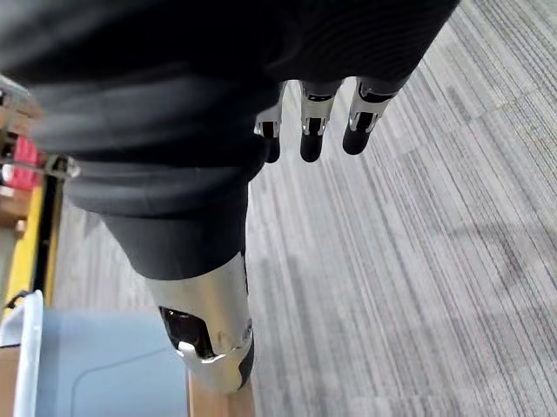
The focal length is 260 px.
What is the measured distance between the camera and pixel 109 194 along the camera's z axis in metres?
0.054

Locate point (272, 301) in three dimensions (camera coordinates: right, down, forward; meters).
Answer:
(0.001, 0.241, 0.748)

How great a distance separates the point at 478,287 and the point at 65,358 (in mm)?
757

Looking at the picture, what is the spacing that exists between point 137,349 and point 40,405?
190 millimetres

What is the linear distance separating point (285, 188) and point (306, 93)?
66.4cm

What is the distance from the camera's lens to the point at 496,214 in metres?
0.474

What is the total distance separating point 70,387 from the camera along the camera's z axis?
46.1cm

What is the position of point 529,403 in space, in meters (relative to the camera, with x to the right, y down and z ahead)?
(0.405, 0.294, 0.398)

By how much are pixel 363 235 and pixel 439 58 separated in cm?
42.7

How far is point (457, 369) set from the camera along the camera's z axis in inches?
18.35

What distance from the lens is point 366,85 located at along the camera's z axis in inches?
4.01

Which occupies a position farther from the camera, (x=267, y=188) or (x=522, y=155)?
(x=267, y=188)

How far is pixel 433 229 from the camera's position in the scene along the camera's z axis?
53.1 centimetres

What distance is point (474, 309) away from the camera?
0.466 metres

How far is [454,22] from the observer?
0.573 metres

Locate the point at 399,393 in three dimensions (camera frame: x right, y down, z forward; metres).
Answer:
(0.249, 0.348, 0.515)

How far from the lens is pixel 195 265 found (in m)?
0.063

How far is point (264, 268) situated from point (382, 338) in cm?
36.3

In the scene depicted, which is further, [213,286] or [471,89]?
[471,89]

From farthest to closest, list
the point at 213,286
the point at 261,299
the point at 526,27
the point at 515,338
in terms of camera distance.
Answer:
the point at 261,299 → the point at 526,27 → the point at 515,338 → the point at 213,286

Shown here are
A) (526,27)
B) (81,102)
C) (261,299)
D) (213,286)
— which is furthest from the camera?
(261,299)

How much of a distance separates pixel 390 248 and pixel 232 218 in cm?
58.1
